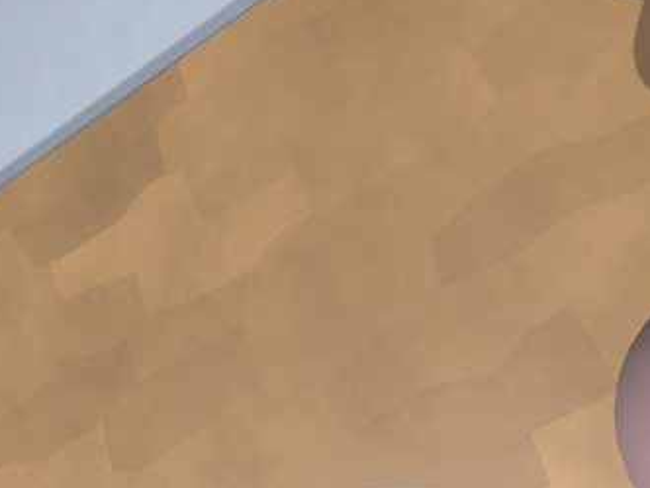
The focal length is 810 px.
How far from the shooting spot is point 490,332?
228 mm

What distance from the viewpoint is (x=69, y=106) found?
1.356 meters

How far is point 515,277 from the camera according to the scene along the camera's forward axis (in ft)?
0.742

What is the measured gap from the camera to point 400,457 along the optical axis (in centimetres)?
23.9

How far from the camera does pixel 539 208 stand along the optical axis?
8.84 inches

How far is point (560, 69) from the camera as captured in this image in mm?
225

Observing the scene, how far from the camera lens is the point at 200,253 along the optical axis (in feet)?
0.913

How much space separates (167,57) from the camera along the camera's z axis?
1271 mm

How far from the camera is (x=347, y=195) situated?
254mm
